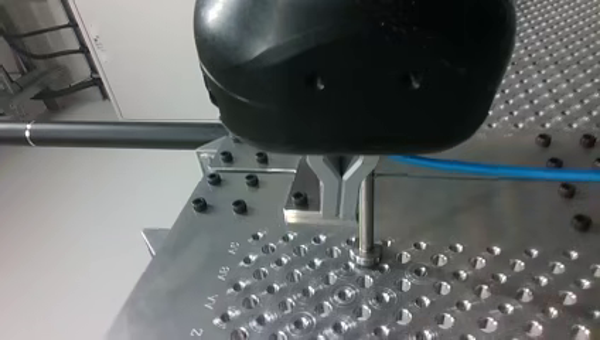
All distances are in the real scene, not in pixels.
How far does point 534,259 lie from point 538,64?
0.893 feet

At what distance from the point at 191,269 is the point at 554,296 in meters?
0.198

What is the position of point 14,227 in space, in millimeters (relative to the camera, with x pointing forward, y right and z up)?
(1477, -989, -163)

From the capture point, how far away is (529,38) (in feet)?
1.580

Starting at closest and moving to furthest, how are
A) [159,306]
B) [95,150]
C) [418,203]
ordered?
[159,306], [418,203], [95,150]

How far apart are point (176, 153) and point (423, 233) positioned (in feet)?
5.139

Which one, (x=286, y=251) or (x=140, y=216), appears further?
(x=140, y=216)

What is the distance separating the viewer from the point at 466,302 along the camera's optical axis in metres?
0.220

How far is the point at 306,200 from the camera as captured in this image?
29.0cm

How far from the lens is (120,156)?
1.737 meters

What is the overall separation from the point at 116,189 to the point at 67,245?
27.3 cm

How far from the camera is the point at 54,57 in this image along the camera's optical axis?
1998mm

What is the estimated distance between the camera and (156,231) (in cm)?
31.6

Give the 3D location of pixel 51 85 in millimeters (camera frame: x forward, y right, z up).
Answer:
(2046, -1194, 446)

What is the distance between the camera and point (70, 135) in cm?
47.9

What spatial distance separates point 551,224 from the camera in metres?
0.257

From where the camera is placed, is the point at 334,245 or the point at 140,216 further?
the point at 140,216

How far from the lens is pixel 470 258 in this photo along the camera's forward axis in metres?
0.243

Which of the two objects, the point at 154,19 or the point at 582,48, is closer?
the point at 582,48

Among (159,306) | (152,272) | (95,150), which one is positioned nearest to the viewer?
(159,306)

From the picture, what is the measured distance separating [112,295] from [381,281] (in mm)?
1142

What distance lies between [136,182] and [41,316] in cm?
55.9

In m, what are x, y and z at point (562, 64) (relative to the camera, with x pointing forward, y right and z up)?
(0.425, 0.255, 0.114)
